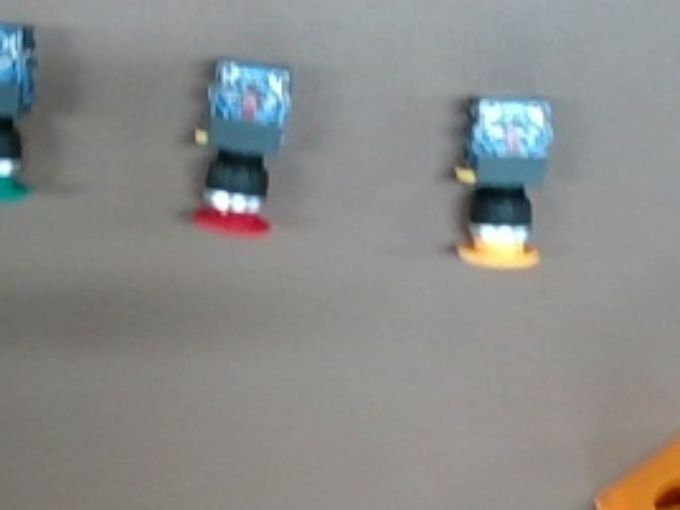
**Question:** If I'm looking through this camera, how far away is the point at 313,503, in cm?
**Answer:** approximately 52.6 cm

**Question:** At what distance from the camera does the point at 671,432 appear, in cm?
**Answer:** approximately 52.8 cm

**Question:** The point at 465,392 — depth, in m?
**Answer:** approximately 0.514 m

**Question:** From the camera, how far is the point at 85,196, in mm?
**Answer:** approximately 473 mm

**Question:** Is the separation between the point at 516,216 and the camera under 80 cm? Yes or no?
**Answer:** yes

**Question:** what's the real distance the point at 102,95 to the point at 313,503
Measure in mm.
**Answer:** approximately 239 mm

